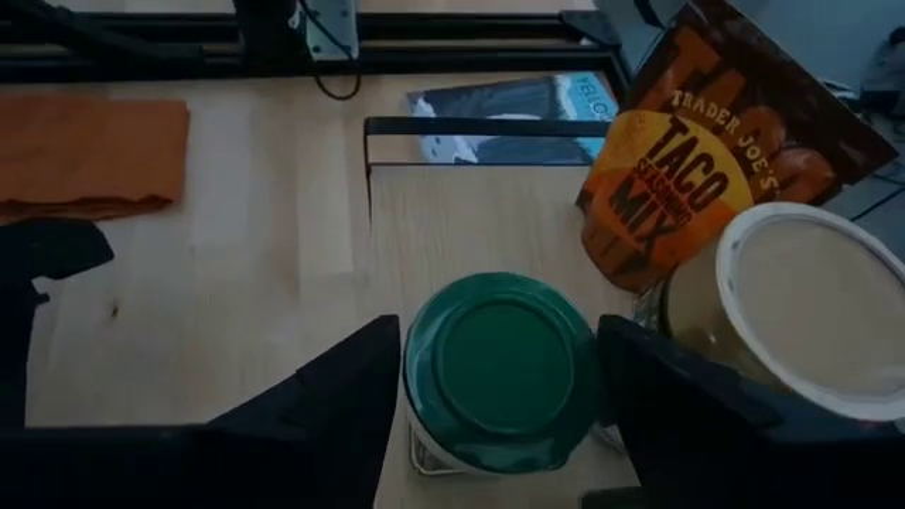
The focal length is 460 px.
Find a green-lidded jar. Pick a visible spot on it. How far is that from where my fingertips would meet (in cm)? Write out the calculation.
Where the fingertips would meet: pixel (500, 335), depth ≈ 10.9 cm
Green-lidded jar: pixel (499, 371), depth ≈ 9.8 cm
Ahead = object depth − fingertip depth = 9.8 − 10.9 = -1.1 cm
Right of the fingertips ≈ -0.1 cm
Down from the fingertips ≈ 0.6 cm
Straight-line distance = √(ahead² + right² + down²) = √((-1.1)² + (-0.1)² + 0.6²) = 1.3 cm
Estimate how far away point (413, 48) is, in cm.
49.9
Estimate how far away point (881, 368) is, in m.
0.109
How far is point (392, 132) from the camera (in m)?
0.271
